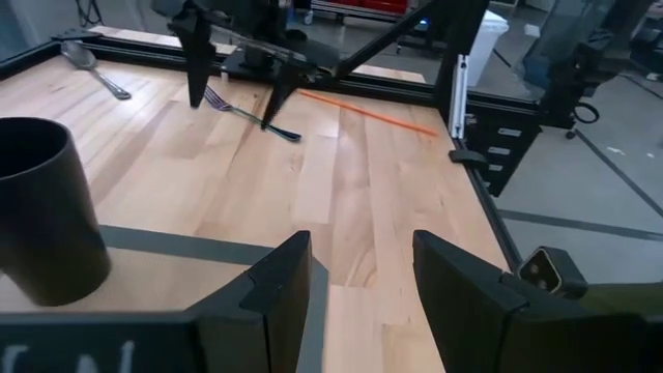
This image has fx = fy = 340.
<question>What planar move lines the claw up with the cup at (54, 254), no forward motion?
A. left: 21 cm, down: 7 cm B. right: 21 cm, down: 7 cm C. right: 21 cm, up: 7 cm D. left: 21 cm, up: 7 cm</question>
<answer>A.</answer>
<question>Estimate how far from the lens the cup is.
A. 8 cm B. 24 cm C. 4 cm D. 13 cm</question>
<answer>B.</answer>
